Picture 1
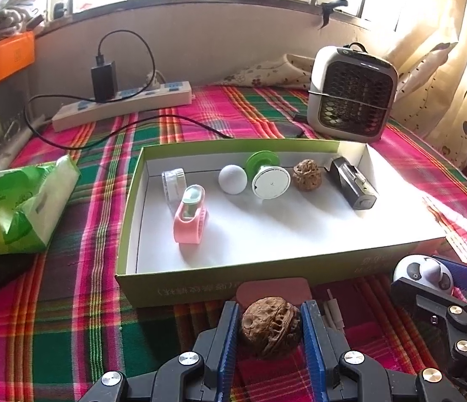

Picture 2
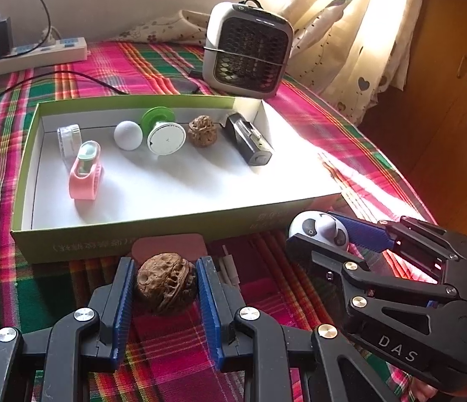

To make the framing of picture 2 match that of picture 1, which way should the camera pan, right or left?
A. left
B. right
A
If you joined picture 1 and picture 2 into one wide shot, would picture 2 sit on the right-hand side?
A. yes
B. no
A
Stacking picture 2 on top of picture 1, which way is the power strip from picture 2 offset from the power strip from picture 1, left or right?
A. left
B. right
A
